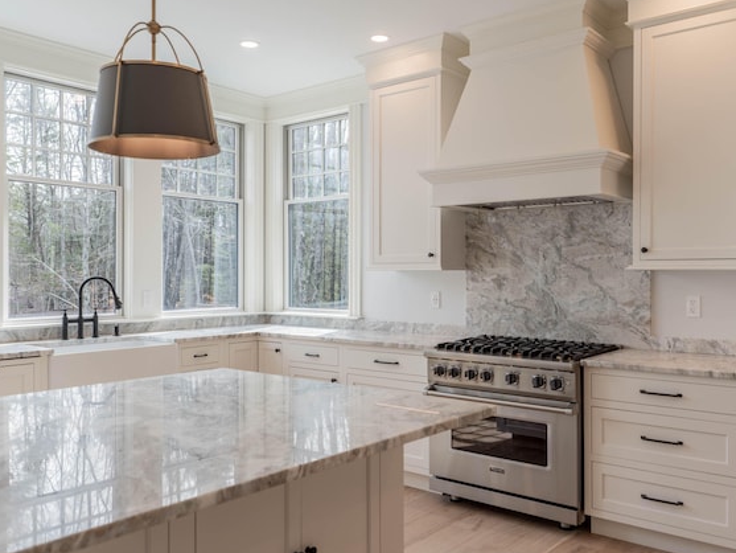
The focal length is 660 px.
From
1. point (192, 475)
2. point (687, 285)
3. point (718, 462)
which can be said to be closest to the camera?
point (192, 475)

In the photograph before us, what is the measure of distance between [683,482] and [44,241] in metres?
3.99

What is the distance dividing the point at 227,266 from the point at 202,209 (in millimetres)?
518

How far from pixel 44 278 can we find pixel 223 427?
10.4 ft

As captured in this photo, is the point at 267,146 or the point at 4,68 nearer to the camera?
the point at 4,68

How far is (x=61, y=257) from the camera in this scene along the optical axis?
4459 millimetres

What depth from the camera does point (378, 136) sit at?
14.4 ft

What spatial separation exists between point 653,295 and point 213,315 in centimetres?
327

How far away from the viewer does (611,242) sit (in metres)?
3.71

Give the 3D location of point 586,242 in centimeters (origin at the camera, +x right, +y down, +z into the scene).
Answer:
(126, -20, 381)

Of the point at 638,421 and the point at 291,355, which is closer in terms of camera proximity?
the point at 638,421

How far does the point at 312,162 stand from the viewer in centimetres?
545

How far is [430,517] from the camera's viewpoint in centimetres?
355

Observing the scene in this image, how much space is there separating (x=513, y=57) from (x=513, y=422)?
202cm

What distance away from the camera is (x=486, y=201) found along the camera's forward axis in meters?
3.70

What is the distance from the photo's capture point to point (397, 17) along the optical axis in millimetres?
3755

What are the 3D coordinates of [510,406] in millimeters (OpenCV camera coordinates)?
(756, 689, 3490)

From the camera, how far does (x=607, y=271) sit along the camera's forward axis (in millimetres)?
3720

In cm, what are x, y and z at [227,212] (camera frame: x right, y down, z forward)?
(-116, -53, 555)

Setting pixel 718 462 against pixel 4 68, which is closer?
pixel 718 462

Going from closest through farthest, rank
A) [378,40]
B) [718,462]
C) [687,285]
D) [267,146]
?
1. [718,462]
2. [687,285]
3. [378,40]
4. [267,146]

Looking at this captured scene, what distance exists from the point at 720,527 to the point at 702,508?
4.0 inches

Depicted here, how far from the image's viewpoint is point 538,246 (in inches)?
158
